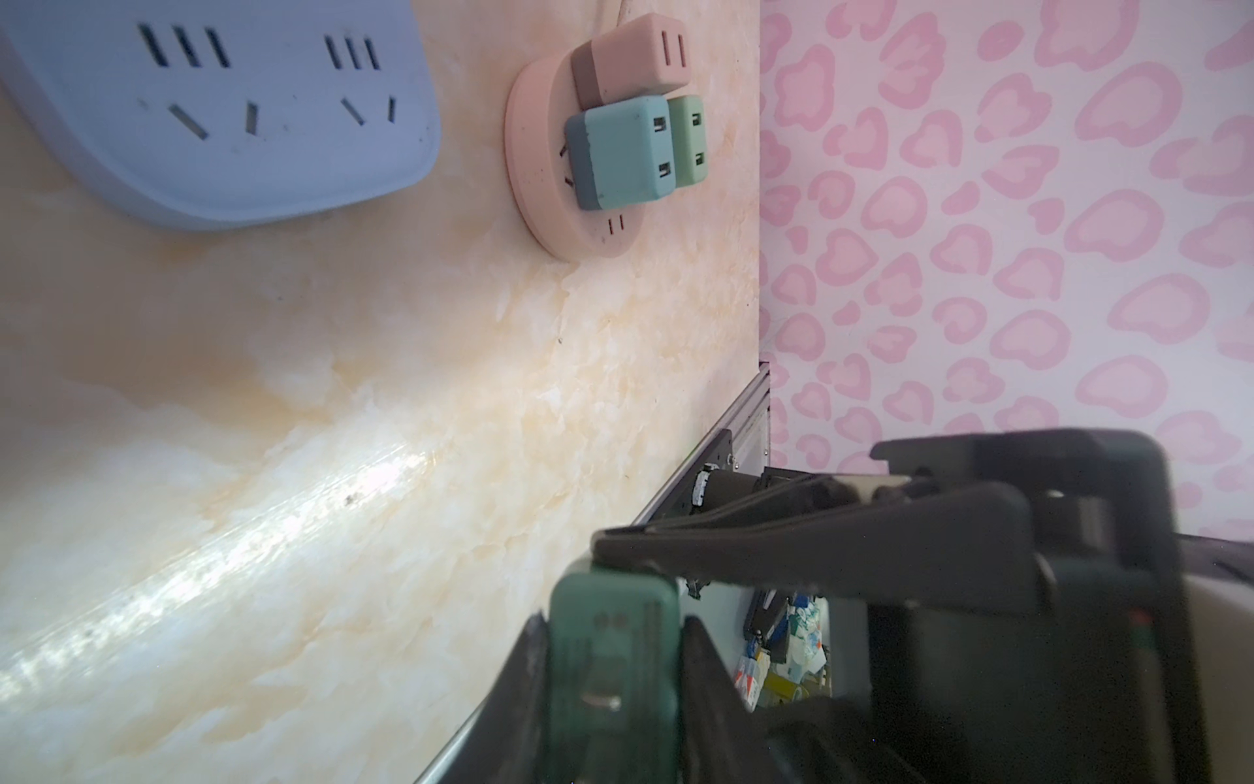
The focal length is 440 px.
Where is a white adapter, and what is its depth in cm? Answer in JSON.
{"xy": [228, 112], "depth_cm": 11.0}
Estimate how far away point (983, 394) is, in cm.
58.1
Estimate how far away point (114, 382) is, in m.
0.118
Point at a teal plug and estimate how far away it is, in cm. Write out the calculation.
Location: (620, 148)
Edge pixels: (571, 162), (672, 144)
Size in the image = √((672 − 571)² + (162 − 144)²) = 103 px
Physical size ≈ 5.0 cm
Distance from the camera = focal length × physical size ÷ size in the image = 440 × 5.0 ÷ 103 = 21.4 cm
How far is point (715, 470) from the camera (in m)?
0.467
